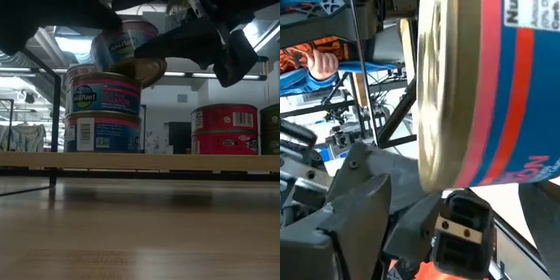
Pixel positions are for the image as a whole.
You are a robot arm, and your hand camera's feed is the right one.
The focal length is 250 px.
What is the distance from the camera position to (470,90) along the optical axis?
0.215 ft

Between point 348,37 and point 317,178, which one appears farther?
point 348,37

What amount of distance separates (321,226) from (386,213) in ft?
0.076

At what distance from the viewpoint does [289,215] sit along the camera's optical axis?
0.161 meters

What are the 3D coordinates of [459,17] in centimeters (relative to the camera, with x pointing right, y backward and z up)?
(1.0, -6.2, 3.0)

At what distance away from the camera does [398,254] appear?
159 mm

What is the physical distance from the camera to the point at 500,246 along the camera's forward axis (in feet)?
1.445

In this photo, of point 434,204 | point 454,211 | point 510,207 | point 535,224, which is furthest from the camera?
point 510,207

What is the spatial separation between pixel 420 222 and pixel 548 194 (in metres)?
0.090

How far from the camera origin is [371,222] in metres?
0.073

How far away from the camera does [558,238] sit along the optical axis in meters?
0.076

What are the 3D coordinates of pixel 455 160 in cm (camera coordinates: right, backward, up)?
(1.1, -7.9, -0.6)

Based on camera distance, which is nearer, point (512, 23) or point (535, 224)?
point (512, 23)

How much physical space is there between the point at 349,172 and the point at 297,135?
1.98 inches

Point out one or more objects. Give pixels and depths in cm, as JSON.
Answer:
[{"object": "blue tin", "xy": [537, 85], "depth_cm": 6.5}]

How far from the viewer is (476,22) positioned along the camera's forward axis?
0.062m

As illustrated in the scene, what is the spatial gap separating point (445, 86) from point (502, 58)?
1.6 centimetres

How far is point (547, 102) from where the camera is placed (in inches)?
2.61
